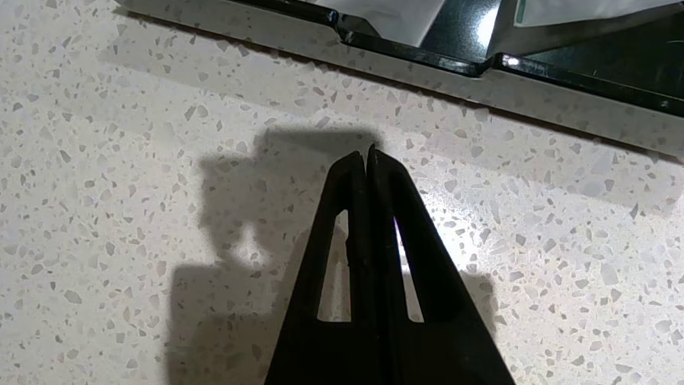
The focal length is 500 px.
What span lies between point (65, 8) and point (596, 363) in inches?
9.33

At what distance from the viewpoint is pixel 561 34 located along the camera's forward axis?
172 mm

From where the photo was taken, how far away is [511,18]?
0.571 ft

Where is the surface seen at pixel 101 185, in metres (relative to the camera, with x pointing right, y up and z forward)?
(-0.091, 0.003, 0.184)

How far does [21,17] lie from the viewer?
0.19 meters

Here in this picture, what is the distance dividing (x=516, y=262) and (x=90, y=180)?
0.16m

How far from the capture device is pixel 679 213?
0.17m

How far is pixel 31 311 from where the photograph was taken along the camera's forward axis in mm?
181

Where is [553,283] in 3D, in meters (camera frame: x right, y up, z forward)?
(0.073, -0.032, 0.173)

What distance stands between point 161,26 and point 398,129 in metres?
0.10

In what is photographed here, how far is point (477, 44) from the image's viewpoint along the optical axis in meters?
0.18

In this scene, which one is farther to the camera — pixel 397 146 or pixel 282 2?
pixel 397 146

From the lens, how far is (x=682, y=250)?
0.567 feet

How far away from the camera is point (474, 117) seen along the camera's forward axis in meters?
0.18

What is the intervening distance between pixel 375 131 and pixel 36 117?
131mm

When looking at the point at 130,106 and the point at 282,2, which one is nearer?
the point at 282,2

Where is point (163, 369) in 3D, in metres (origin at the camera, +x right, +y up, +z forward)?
(-0.065, -0.065, 0.178)

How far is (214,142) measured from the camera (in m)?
0.18

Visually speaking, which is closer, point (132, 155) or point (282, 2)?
point (282, 2)

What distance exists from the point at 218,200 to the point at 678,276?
6.43 inches

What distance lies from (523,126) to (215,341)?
13.4 centimetres
